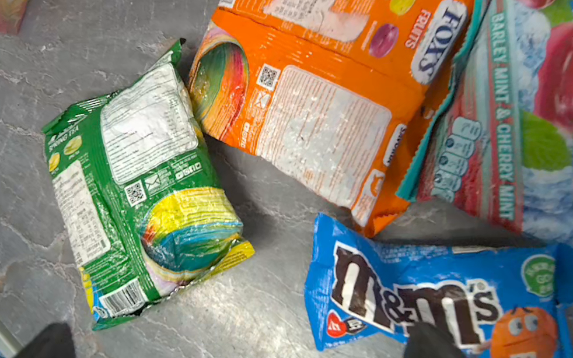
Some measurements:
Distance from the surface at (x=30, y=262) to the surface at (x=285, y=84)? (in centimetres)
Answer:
about 24.4 cm
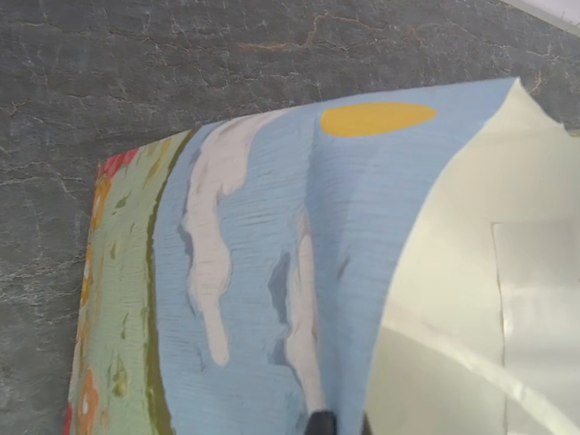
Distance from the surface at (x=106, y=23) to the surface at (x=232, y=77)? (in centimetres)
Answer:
about 10.9 cm
